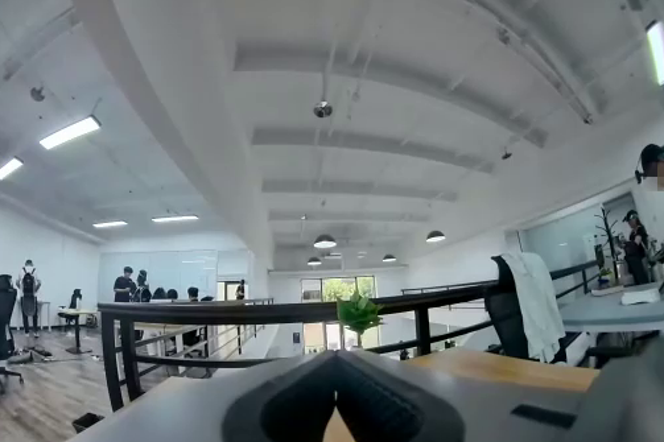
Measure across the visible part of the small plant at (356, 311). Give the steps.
Actual size ≈ 12.0 cm
Edges: (340, 299), (374, 325)
Size in pixels = √((374 − 340)² + (325 − 299)²) = 43 px
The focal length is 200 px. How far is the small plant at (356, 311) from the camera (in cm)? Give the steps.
Depth = focal length × actual size / size in pixels = 200 × 12.0 / 43 = 55.8 cm
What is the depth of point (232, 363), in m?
0.73
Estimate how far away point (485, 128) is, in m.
2.78
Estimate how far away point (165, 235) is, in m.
4.66
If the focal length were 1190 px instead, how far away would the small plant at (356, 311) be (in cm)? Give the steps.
Depth = focal length × actual size / size in pixels = 1190 × 12.0 / 43 = 332.1 cm
